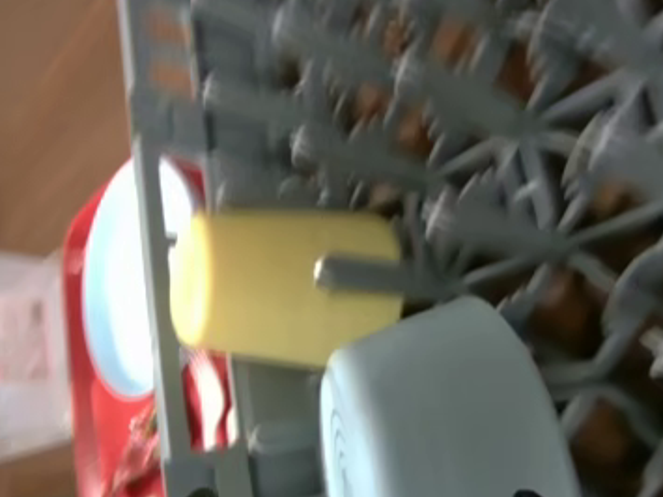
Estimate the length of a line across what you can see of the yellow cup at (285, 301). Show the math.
Real span ≈ 6.2 cm
Opposite edges: (285, 212), (285, 361)
Span in the image = 361 − 212 = 149 px
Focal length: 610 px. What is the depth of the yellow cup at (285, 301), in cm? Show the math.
Depth = focal length × real span ÷ span in the image = 610 × 6.2 ÷ 149 = 25.4 cm
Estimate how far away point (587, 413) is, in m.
0.227
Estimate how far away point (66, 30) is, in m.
0.635
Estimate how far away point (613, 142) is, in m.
0.211
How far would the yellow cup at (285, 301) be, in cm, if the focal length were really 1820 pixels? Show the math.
Depth = focal length × real span ÷ span in the image = 1820 × 6.2 ÷ 149 = 75.7 cm
